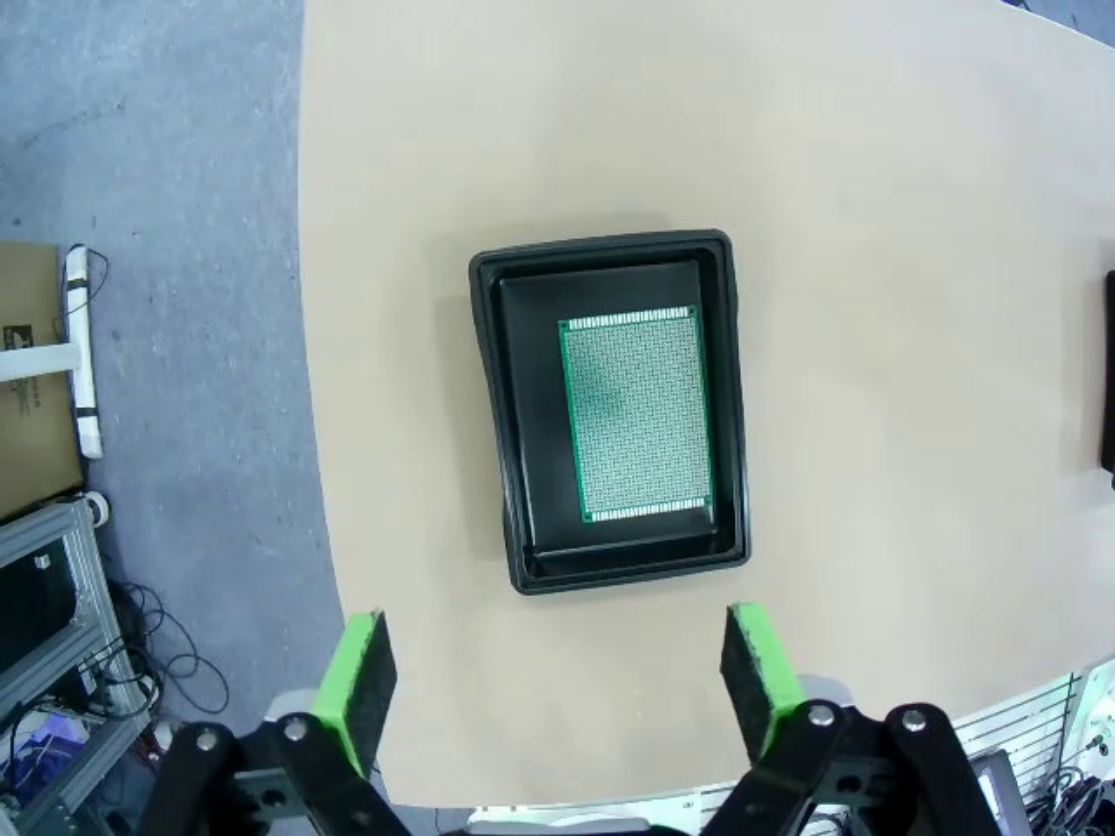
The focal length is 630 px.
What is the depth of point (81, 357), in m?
1.16
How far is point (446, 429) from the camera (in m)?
0.36
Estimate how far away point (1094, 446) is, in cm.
38.8
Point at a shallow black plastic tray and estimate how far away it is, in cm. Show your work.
Pixel: (528, 288)
Opposite edges: (596, 239), (637, 579)
Size in the image = sqrt((637 - 596)^2 + (579 - 239)^2) = 342 px
True size ≈ 19.0 cm
Distance from the camera = focal length * true size / size in the image = 630 * 19.0 / 342 = 35.0 cm
